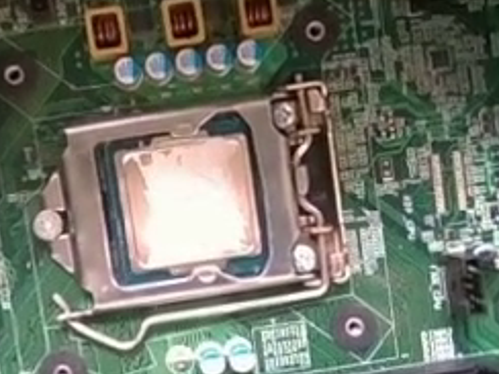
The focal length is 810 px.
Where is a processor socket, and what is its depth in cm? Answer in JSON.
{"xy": [195, 203], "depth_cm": 19.7}
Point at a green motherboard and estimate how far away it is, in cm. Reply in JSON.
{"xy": [242, 27], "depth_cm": 19.2}
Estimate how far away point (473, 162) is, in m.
0.204
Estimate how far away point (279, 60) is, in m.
0.199
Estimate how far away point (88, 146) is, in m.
0.196
